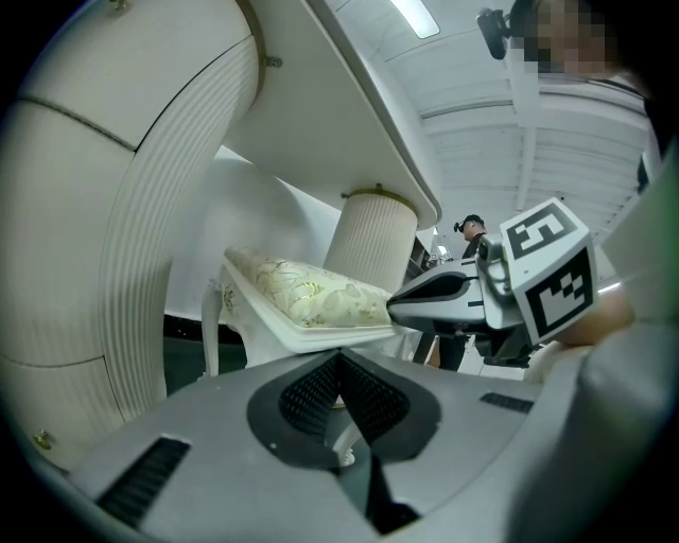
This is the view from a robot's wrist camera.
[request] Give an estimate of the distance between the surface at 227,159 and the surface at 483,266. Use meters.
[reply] ~0.76 meters
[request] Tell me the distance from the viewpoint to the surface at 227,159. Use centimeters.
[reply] ~46 centimeters
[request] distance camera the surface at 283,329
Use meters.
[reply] ~0.10 meters
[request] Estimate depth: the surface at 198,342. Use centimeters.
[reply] ~47 centimeters
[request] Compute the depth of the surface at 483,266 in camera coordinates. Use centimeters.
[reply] ~12 centimeters
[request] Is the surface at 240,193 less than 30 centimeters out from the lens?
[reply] no
